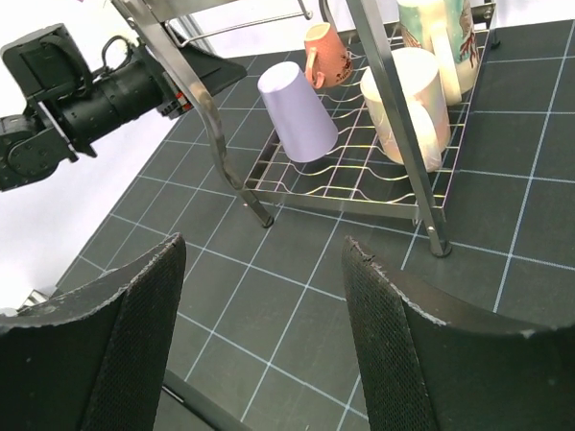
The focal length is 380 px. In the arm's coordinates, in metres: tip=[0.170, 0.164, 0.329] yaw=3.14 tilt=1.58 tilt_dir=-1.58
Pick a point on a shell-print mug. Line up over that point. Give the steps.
Shell-print mug: pixel (437, 25)
Going straight down, the gripper lands at: (417, 406)
Error right in the image ≈ 0.141 m
Error up in the image ≈ 0.351 m
Image right, in the arm's axes = (cos(yaw), sin(yaw)) = (cos(3.14), sin(3.14)) = (-1.000, 0.002)
Image up, in the arm's axes = (-sin(yaw), cos(yaw)) = (-0.002, -1.000)
Move = error right × image right + error up × image up = 0.141 × (-1.000, 0.002) + 0.351 × (-0.002, -1.000) = (-0.142, -0.351) m
Target = tip + move = (0.170, 0.164) + (-0.142, -0.351) = (0.028, -0.187) m
Distance to move = √((-0.142)² + (-0.351)²) = 0.379 m
Lined up before the move (within 0.02 m)? 0.379 ≥ 0.02, so no
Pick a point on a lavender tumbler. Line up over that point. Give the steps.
Lavender tumbler: pixel (307, 131)
Going straight down, the gripper lands at: (417, 406)
Error right in the image ≈ -0.048 m
Error up in the image ≈ 0.328 m
Image right, in the arm's axes = (cos(yaw), sin(yaw)) = (cos(3.14), sin(3.14)) = (-1.000, 0.002)
Image up, in the arm's axes = (-sin(yaw), cos(yaw)) = (-0.002, -1.000)
Move = error right × image right + error up × image up = -0.048 × (-1.000, 0.002) + 0.328 × (-0.002, -1.000) = (0.047, -0.328) m
Target = tip + move = (0.170, 0.164) + (0.047, -0.328) = (0.217, -0.164) m
Distance to move = √(0.047² + (-0.328)²) = 0.331 m
Lined up before the move (within 0.02 m)? 0.331 ≥ 0.02, so no
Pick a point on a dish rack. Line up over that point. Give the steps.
Dish rack: pixel (356, 180)
Going straight down, the gripper lands at: (417, 406)
Error right in the image ≈ -0.013 m
Error up in the image ≈ 0.300 m
Image right, in the arm's axes = (cos(yaw), sin(yaw)) = (cos(3.14), sin(3.14)) = (-1.000, 0.002)
Image up, in the arm's axes = (-sin(yaw), cos(yaw)) = (-0.002, -1.000)
Move = error right × image right + error up × image up = -0.013 × (-1.000, 0.002) + 0.300 × (-0.002, -1.000) = (0.012, -0.300) m
Target = tip + move = (0.170, 0.164) + (0.012, -0.300) = (0.182, -0.136) m
Distance to move = √(0.012² + (-0.300)²) = 0.300 m
Lined up before the move (within 0.02 m)? 0.300 ≥ 0.02, so no
